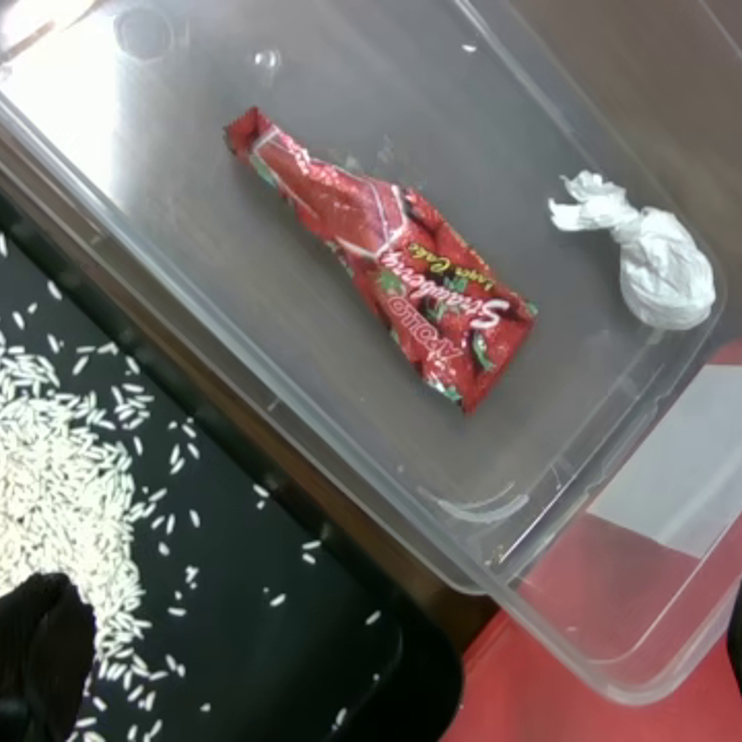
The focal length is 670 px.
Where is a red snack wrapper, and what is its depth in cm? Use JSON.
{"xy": [458, 318], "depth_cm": 26.0}
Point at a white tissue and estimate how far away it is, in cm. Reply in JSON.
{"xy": [668, 291], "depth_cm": 26.9}
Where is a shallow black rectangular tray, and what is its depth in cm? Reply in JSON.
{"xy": [293, 662], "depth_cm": 24.8}
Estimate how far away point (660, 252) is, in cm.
26.6
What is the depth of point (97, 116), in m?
0.24
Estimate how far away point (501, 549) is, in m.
0.27
